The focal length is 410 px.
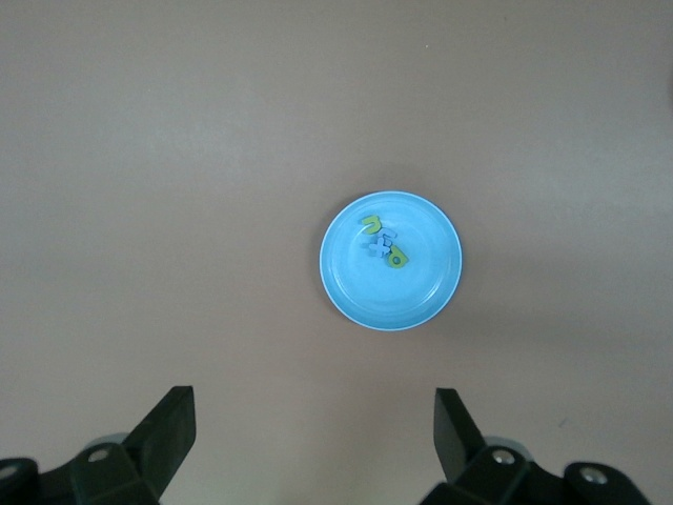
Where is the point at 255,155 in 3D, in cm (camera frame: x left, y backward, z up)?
(12.0, -57.8, 14.5)

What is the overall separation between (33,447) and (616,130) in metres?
1.013

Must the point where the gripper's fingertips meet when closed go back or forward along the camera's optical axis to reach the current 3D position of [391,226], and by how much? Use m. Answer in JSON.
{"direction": "forward", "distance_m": 0.420}

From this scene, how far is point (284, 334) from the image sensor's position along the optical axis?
620 mm

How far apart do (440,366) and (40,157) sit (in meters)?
0.665

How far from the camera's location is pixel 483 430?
2.099 feet

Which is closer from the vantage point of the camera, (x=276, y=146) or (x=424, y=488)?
(x=276, y=146)

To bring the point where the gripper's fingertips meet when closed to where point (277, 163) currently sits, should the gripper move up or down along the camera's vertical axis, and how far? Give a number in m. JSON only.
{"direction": "up", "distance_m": 0.195}

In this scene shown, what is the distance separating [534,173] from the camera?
576 mm

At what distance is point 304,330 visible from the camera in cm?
61.9

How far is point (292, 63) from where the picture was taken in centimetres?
55.8

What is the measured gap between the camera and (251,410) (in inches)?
25.26

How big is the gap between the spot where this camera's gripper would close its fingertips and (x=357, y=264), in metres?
0.435

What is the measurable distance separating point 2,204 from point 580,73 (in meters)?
0.846

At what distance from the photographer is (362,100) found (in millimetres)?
565

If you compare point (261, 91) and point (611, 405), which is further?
point (611, 405)

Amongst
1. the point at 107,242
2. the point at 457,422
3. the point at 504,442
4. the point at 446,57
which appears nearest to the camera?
the point at 457,422

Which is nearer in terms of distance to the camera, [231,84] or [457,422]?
[457,422]

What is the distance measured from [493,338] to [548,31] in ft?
1.435

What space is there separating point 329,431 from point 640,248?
1.785 ft

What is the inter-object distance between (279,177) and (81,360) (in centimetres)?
42.2

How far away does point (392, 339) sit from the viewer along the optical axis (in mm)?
618

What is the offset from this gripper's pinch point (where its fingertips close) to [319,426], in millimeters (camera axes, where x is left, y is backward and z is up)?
(22, -480, -206)

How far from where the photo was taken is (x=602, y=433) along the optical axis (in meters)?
0.638

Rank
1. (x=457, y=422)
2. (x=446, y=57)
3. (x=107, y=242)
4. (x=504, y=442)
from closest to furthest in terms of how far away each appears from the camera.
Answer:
(x=457, y=422) → (x=446, y=57) → (x=107, y=242) → (x=504, y=442)

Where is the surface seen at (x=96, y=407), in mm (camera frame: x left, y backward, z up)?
(388, -644, -240)

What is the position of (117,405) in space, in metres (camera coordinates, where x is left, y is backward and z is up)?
(0.354, -0.643, -0.236)
